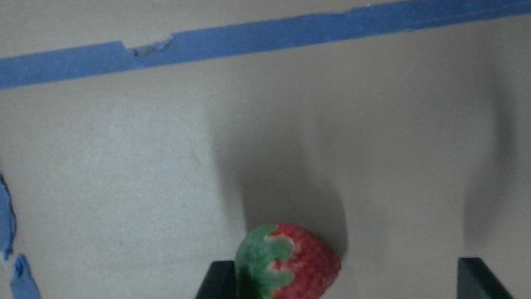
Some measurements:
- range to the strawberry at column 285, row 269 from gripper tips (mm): 31
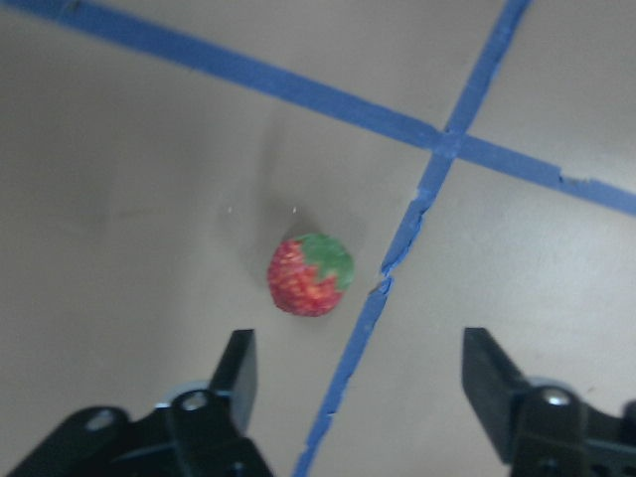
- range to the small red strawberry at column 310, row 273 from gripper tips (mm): 38
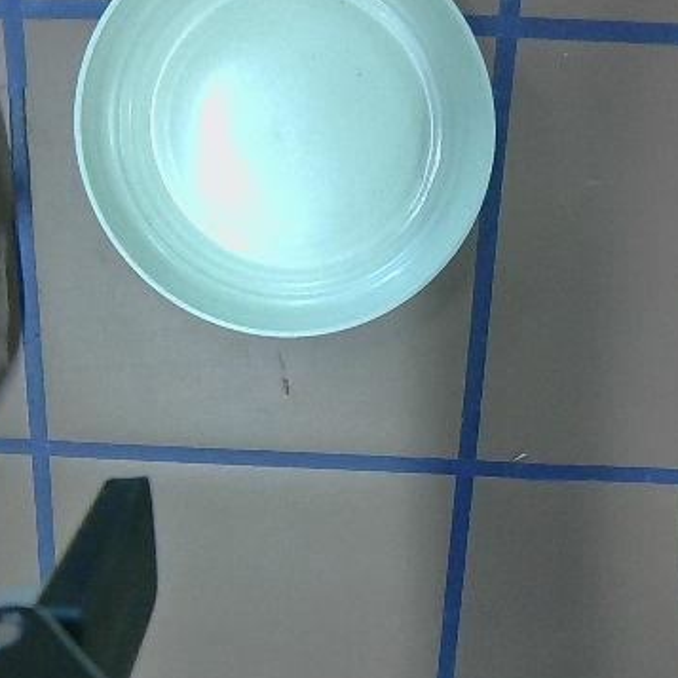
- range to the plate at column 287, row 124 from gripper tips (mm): 300
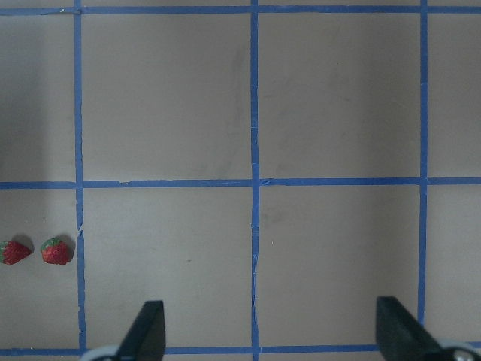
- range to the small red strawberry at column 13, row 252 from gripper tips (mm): 438
